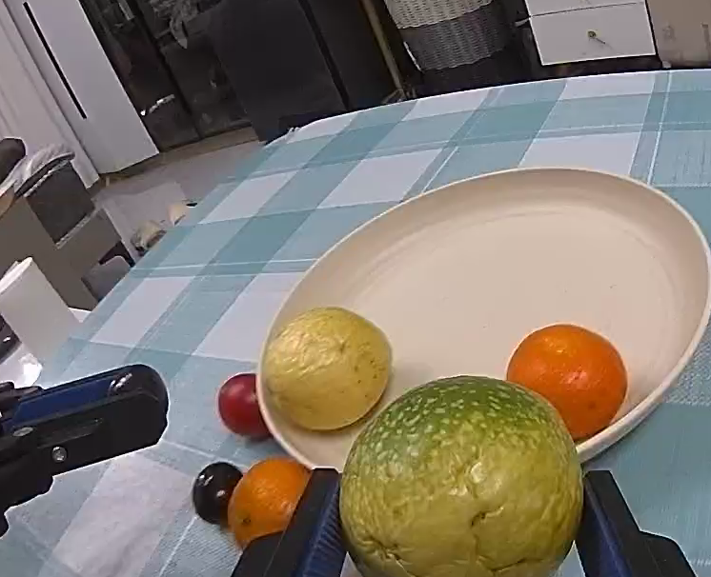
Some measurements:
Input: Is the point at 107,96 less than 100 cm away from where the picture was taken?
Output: no
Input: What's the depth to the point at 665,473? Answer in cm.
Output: 16.2 cm
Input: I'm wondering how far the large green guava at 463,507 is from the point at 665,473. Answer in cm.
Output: 11.2 cm
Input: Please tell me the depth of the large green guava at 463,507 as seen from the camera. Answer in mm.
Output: 90 mm
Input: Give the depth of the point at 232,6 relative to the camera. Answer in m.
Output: 1.956 m
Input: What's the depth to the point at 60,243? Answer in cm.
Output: 161.6 cm
